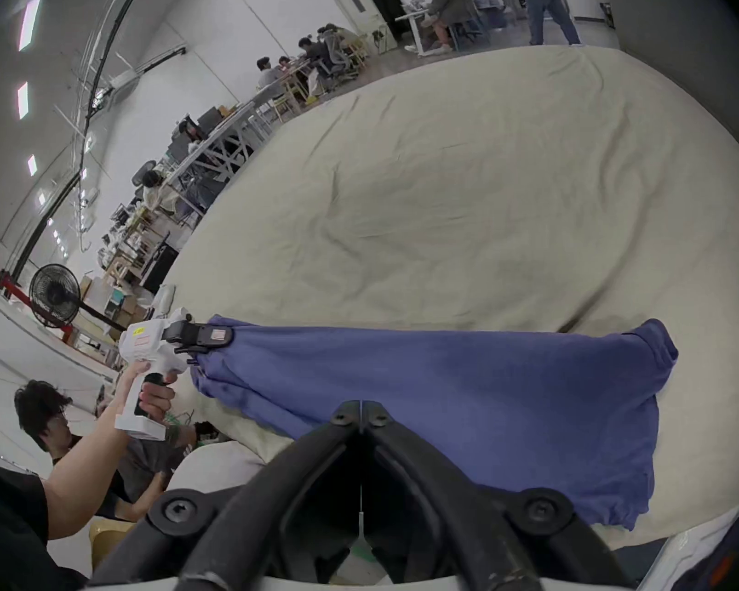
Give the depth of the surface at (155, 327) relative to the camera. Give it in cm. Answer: I'd say 32.7 cm.
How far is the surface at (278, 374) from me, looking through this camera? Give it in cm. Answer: I'd estimate 29.5 cm.
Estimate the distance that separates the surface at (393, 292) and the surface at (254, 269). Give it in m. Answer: Roughly 0.342 m.
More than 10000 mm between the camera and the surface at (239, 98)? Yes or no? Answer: No
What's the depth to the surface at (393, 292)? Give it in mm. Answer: I'd say 337 mm.
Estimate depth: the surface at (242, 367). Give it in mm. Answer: 315 mm.
